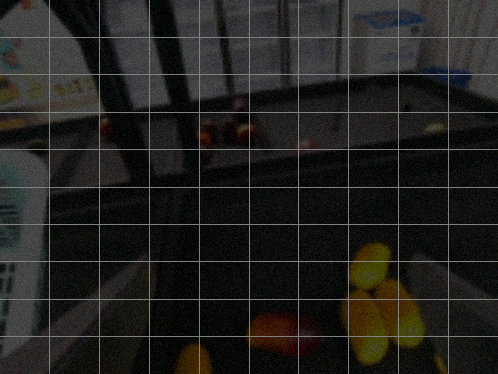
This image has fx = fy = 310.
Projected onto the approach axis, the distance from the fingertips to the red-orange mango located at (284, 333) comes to 0.237 m.
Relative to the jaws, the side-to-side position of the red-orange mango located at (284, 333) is 0.047 m to the right.
